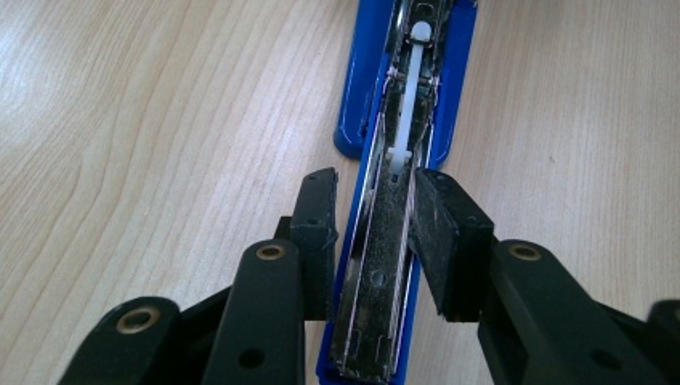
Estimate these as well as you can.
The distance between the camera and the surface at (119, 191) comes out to 141 millimeters.
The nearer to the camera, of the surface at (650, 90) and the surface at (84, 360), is the surface at (84, 360).
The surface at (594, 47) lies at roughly 177 millimeters from the camera.
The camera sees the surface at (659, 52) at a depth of 179 millimeters.
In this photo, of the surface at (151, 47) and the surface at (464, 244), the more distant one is the surface at (151, 47).
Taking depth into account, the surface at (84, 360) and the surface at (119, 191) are 108 millimeters apart.
